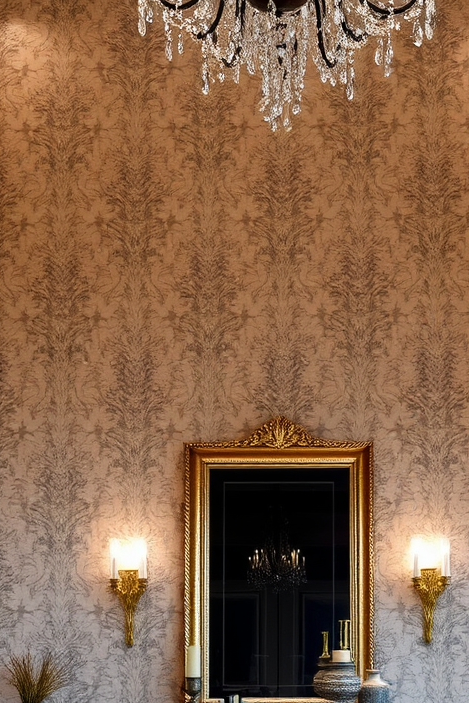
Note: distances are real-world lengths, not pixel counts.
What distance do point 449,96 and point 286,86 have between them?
3.51m

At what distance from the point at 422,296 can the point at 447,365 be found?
45 cm

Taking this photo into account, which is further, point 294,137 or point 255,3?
point 294,137

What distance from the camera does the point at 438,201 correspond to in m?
8.52

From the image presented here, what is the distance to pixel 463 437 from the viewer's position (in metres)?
8.26

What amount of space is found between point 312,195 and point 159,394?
1570 mm

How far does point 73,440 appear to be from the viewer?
27.4 ft

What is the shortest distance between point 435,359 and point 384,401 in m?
0.41

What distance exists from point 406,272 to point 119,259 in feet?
5.85

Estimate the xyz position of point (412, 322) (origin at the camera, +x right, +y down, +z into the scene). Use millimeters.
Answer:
(1096, -178, 8389)

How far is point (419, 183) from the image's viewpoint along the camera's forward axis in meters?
8.54

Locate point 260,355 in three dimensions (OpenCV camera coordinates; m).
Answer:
(0.16, 0.03, 8.39)

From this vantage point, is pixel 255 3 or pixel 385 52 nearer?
pixel 255 3

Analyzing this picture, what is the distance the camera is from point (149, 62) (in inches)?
345

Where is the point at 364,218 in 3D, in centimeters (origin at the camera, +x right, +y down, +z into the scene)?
(81, -83, 852)

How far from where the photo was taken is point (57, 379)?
8.42 m

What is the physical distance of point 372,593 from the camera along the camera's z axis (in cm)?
809

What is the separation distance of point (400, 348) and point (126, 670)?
8.38 ft

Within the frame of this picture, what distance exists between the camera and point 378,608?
26.6 feet

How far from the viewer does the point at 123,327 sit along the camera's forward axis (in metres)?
8.46
